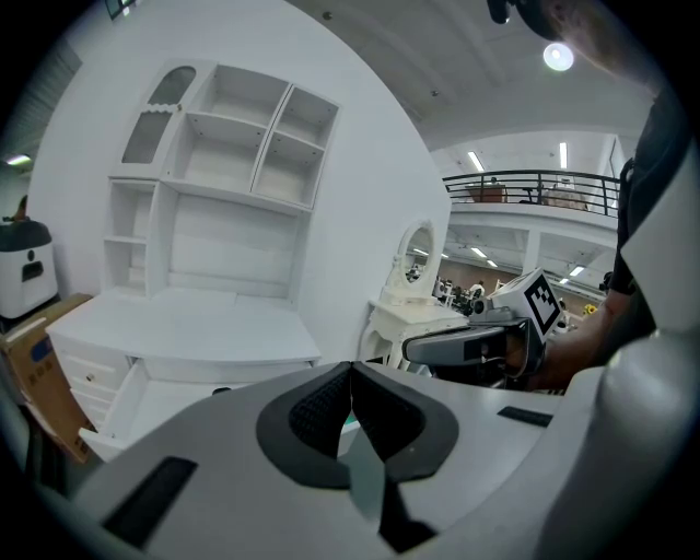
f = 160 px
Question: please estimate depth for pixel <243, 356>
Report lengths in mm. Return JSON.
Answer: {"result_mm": 412}

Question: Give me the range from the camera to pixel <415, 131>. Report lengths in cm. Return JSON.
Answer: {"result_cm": 123.0}

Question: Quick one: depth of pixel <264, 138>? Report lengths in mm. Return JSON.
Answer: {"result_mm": 544}

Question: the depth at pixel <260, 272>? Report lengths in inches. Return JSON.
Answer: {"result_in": 35.7}

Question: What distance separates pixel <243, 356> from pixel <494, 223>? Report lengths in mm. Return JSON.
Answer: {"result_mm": 4530}

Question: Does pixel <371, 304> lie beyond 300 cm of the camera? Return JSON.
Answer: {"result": false}

